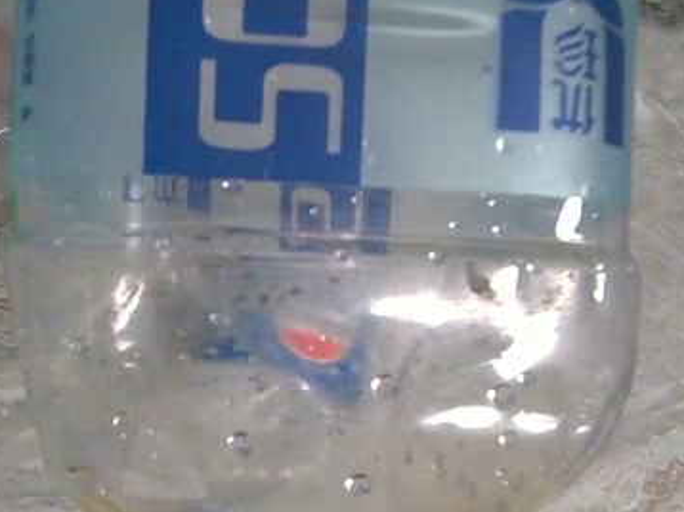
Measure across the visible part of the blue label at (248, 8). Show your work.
Real size ≈ 1.9 cm
Opposite edges: (149, 4), (365, 13)
Size in the image = √((365 - 149)² + (13 - 4)²) = 216 px
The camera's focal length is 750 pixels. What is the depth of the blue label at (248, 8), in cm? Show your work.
Distance from the camera = focal length · real size / size in the image = 750 · 1.9 / 216 = 6.6 cm
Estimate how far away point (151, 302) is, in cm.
6.7
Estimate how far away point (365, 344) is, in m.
0.066
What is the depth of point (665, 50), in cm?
43.2
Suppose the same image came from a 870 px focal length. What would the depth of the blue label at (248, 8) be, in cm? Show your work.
Distance from the camera = focal length · real size / size in the image = 870 · 1.9 / 216 = 7.7 cm
